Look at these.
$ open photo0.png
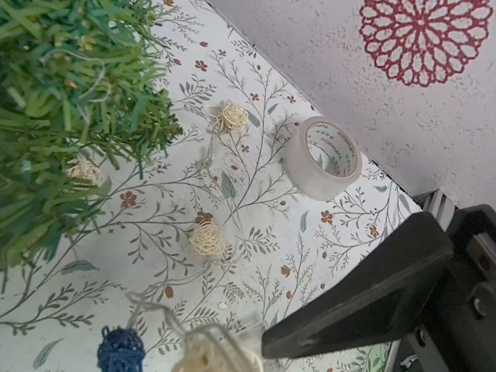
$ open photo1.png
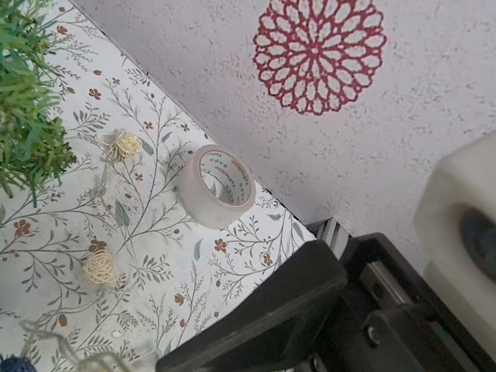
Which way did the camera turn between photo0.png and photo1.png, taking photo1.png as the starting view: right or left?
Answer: left
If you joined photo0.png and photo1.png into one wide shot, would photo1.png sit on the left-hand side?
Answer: no
